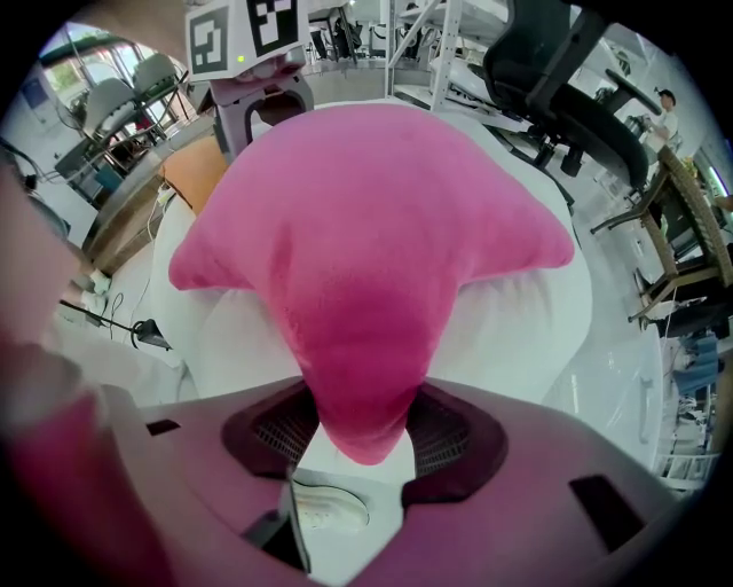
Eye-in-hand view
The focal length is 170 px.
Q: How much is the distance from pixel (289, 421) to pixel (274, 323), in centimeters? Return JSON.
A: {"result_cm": 15}
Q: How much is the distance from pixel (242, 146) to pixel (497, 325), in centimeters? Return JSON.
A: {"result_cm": 30}
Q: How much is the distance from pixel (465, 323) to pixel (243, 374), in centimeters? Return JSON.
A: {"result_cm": 25}
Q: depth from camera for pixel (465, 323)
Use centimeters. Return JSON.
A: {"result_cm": 15}
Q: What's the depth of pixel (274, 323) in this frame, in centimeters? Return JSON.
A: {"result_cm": 19}
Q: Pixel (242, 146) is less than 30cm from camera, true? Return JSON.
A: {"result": true}
